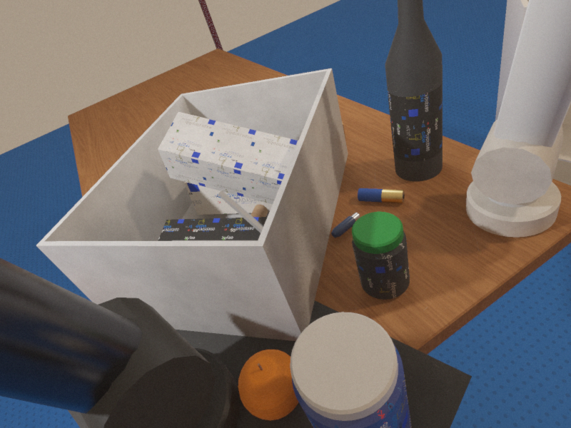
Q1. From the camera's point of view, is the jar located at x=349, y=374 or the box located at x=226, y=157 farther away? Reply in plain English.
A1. Looking at the box located at x=226, y=157 and the jar located at x=349, y=374, the one further back is the box.

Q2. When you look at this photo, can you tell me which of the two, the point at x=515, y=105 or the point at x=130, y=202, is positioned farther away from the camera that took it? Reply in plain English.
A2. Depth comparison of the point at x=515, y=105 and the point at x=130, y=202: the farther is the point at x=130, y=202.

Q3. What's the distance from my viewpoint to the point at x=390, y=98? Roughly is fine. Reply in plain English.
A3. The distance between the lens and the point at x=390, y=98 is 22 inches.

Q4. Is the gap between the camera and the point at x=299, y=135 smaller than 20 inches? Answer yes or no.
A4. no

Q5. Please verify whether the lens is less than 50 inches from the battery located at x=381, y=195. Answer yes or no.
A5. yes

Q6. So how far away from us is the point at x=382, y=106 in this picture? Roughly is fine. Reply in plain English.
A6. The point at x=382, y=106 lies at roughly 103 inches from the camera.

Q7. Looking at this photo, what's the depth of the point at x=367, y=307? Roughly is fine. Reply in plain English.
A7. The point at x=367, y=307 is at a depth of 18 inches.

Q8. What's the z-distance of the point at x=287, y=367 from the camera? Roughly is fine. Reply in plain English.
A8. In this image, the depth of the point at x=287, y=367 is roughly 15 inches.

